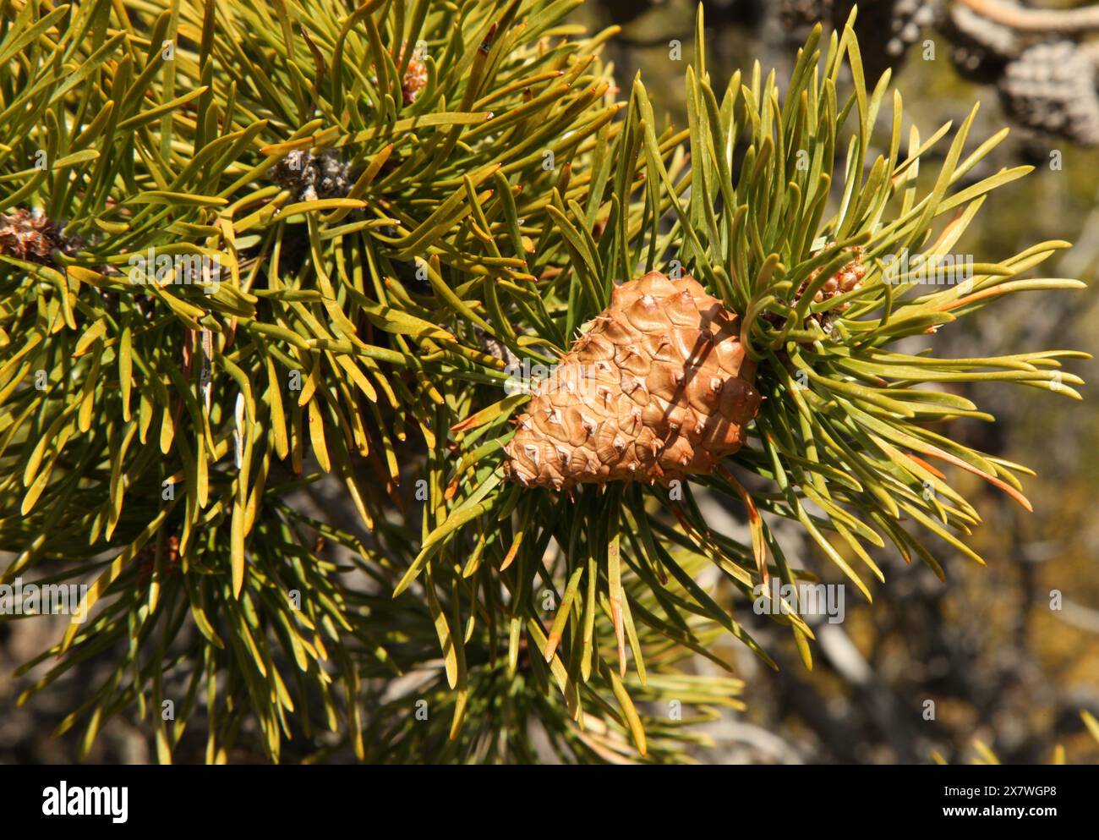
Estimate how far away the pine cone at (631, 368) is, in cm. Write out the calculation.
Opposite edges: (526, 404), (760, 404)
Real size ≈ 3.6 cm
Size in the image = 760 − 526 = 234 px
Focal length ≈ 2370 px
Distance = focal length × real size ÷ size in the image = 2370 × 3.6 ÷ 234 = 36.5 cm
